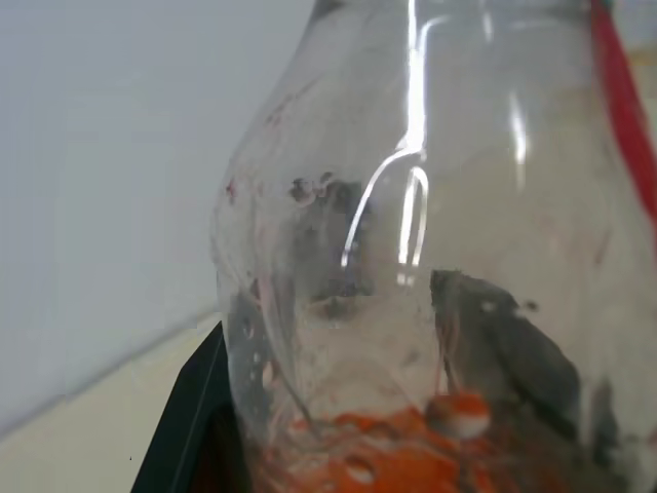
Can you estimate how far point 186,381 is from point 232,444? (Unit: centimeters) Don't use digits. Two centimetres
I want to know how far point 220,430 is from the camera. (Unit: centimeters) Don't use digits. Seven centimetres
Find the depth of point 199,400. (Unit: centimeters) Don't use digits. Seven centimetres
